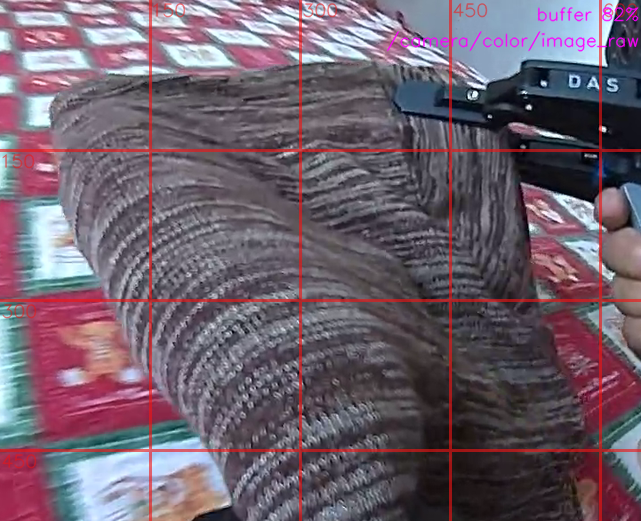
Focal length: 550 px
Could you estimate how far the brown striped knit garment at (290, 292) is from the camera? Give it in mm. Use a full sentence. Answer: In this image, the depth of the brown striped knit garment at (290, 292) is roughly 115 millimetres.
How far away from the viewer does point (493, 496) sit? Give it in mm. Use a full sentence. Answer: In this image, the depth of point (493, 496) is roughly 143 millimetres.
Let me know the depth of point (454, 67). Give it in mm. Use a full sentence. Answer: As far as I can tell, point (454, 67) is 1090 millimetres from the camera.
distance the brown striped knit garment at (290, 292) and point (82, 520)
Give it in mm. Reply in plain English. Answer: Straight-line distance, the brown striped knit garment at (290, 292) to point (82, 520): 148 millimetres.
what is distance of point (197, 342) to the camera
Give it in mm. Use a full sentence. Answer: The distance from the camera to point (197, 342) is 110 millimetres.
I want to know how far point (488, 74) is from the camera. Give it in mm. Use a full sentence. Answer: The camera sees point (488, 74) at a depth of 2171 millimetres.
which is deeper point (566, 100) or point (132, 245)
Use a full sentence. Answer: Checking point (566, 100) against point (132, 245), the farther from the camera turns out to be point (566, 100).
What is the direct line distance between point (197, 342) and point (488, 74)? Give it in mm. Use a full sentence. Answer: A straight line from point (197, 342) to point (488, 74) would be 2341 millimetres long.
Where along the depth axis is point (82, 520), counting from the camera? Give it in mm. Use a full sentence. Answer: Along the camera's viewing axis, point (82, 520) is 185 millimetres out.
